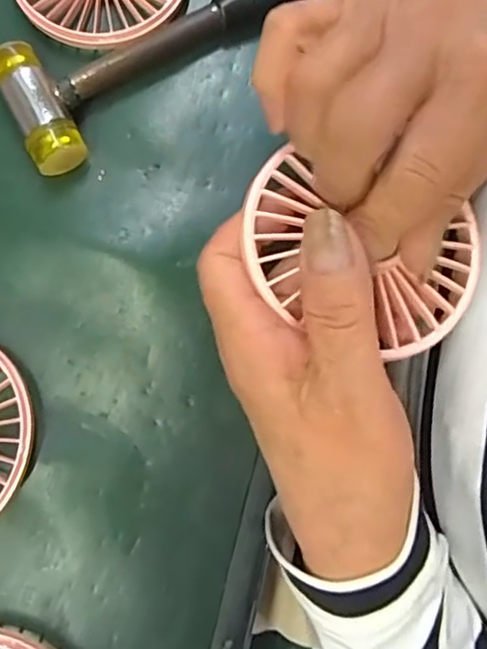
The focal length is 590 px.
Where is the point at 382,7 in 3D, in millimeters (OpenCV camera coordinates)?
(45, -102, 183)

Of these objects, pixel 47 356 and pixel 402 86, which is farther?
pixel 47 356

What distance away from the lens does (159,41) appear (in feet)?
0.846

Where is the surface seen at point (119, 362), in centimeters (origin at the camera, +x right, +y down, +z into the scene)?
(-5.6, 1.6, 26.7)

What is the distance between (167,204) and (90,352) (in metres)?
0.076

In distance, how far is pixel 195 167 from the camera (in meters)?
0.272

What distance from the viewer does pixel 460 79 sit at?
0.176 metres

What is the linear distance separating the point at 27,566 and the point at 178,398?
9.3 cm

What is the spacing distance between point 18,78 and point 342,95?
152 mm

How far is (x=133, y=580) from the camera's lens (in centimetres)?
26.2

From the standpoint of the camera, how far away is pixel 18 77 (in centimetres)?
24.3

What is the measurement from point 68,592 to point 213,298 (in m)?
0.144

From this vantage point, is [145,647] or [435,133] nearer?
[435,133]

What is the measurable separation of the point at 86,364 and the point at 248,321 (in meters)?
0.098

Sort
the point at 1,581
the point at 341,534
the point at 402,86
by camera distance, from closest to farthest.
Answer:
the point at 402,86 → the point at 341,534 → the point at 1,581

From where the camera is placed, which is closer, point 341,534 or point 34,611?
point 341,534

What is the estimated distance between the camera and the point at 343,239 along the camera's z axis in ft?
0.597

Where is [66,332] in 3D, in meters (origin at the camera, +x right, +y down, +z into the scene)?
(-0.080, 0.003, 0.264)

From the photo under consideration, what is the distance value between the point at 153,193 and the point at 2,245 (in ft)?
0.241

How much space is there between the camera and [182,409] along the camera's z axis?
26.6cm

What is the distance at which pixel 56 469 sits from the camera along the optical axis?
25.7cm

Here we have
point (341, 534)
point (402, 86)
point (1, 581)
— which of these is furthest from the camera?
point (1, 581)

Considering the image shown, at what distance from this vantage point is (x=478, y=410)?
0.239 m
